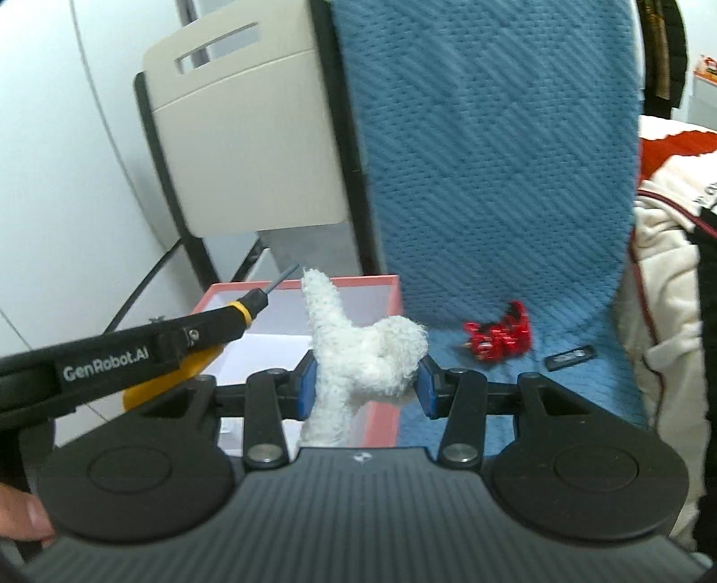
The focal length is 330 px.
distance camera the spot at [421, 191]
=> By my estimate, the spot at [421, 191] is 38.0 cm from the camera.
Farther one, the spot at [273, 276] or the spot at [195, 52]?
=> Out of the spot at [273, 276] and the spot at [195, 52], the one further from the camera is the spot at [273, 276].
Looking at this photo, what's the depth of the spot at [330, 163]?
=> The camera sees the spot at [330, 163] at a depth of 40.4 cm.
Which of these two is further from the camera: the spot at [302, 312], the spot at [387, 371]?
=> Between the spot at [387, 371] and the spot at [302, 312], the one that lies farther from the camera is the spot at [302, 312].
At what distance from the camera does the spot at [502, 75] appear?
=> From where the picture was taken, the spot at [502, 75] is about 29.1 cm away.
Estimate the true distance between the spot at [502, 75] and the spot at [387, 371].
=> As the crow flies, the spot at [502, 75] to the spot at [387, 371] is 33.8 cm.
